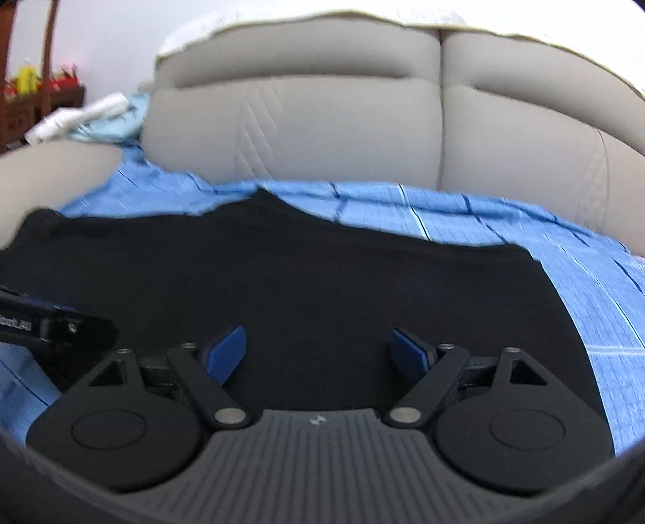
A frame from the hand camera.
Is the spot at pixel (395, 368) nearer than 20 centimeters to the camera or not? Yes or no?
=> Yes.
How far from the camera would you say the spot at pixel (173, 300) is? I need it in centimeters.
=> Approx. 18.7 centimeters.
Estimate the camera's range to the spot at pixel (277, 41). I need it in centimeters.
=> Approx. 48.7 centimeters.
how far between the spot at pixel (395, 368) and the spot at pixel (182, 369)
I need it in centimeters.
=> Approx. 9.7 centimeters.
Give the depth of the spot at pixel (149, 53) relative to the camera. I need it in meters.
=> Approx. 0.781 meters.
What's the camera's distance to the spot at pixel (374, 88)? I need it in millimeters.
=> Approx. 479 millimeters.
